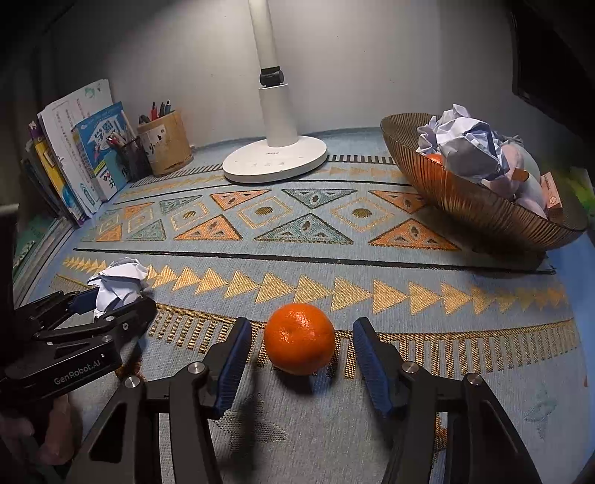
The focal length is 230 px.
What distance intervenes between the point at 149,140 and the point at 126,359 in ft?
1.296

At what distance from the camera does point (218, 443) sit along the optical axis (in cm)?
9.5

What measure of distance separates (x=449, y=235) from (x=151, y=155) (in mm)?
504

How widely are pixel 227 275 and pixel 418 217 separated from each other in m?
0.187

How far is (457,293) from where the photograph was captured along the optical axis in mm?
142

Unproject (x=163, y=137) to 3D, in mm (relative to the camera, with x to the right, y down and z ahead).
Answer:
(-260, -241, 329)

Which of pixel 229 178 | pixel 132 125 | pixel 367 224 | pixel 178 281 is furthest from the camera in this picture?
pixel 132 125

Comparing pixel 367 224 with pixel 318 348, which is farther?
pixel 367 224

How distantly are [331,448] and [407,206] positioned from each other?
0.735 feet

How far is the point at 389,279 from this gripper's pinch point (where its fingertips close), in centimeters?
7.6

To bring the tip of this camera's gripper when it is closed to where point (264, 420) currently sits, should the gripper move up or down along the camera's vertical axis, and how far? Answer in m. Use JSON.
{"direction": "down", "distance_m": 0.050}

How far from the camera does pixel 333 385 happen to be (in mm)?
116

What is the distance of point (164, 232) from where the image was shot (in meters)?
0.242

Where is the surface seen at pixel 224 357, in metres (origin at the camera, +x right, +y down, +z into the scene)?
(-0.030, 0.037, 0.082)

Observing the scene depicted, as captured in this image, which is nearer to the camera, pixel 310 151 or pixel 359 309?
pixel 359 309

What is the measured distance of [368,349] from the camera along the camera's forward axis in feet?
0.299

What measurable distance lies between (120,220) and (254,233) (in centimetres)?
27.3

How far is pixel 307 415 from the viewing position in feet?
0.346

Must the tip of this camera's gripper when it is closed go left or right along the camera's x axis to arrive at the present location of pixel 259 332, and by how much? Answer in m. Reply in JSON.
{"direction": "left", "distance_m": 0.028}

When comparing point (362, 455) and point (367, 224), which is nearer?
point (362, 455)

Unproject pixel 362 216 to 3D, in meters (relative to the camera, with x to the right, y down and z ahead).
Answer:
(0.060, -0.046, 0.213)

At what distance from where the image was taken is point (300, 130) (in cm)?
37.5

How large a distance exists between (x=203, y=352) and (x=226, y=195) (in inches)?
7.98

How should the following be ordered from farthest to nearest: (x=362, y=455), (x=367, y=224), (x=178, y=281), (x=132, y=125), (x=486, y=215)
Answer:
(x=132, y=125) → (x=367, y=224) → (x=178, y=281) → (x=486, y=215) → (x=362, y=455)

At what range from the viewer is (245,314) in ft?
0.508

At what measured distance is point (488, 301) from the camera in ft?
0.433

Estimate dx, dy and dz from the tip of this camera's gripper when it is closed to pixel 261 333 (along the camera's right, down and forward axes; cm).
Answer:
(-2.6, 0.8, 1.5)
